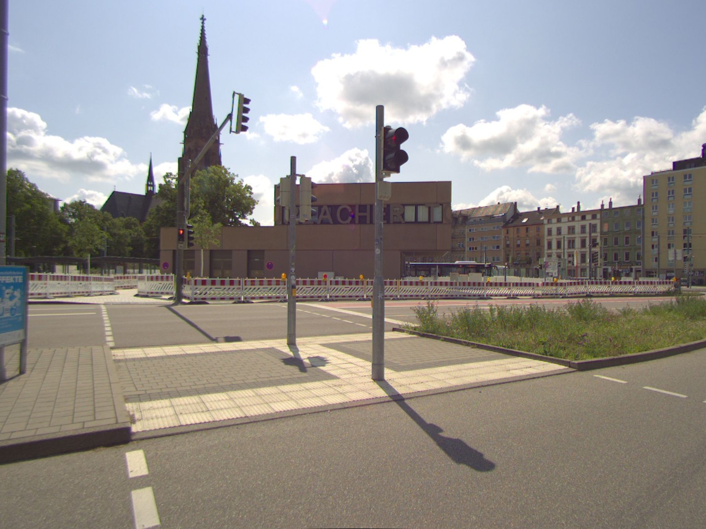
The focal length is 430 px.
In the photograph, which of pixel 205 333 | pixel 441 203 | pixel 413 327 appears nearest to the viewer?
pixel 205 333

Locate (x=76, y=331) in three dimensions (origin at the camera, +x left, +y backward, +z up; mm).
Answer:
(5770, -9133, -1336)

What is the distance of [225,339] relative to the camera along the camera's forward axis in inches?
342

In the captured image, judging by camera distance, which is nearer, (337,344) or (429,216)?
(337,344)

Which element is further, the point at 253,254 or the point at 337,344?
the point at 253,254

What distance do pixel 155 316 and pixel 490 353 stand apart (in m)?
9.04

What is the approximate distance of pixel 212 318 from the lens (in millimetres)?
11564

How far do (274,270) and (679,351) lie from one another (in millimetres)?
26886

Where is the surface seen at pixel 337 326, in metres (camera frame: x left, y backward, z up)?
(0.38, -11.04, -1.51)

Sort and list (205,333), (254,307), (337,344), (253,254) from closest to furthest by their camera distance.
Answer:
(337,344) < (205,333) < (254,307) < (253,254)

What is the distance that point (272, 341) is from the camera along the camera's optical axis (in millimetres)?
8347

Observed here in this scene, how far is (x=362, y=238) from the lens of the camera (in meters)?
31.3

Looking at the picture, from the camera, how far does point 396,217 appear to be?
33.5 meters

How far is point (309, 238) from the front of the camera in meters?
31.8

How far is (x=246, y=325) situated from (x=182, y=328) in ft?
5.01

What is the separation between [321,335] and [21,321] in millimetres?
5187

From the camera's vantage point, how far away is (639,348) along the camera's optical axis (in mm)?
7501

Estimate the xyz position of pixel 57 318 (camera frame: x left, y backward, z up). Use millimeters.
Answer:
(7516, -11162, -1327)

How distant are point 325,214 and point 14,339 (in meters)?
26.9

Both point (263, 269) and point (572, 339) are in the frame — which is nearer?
point (572, 339)

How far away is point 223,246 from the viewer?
32809 millimetres

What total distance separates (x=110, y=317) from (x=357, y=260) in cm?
2075

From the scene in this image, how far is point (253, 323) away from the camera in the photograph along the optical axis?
1100cm
